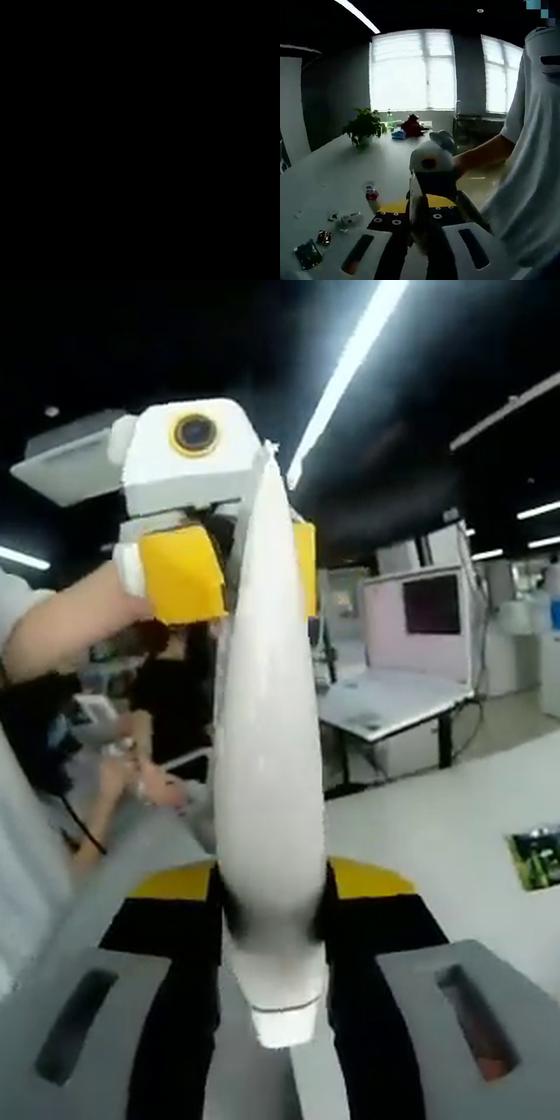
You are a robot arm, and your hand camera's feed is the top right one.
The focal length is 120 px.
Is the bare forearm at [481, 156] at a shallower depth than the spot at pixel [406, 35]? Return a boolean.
true
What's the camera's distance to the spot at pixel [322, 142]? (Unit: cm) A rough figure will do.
265 cm
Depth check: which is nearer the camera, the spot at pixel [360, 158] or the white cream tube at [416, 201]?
the white cream tube at [416, 201]
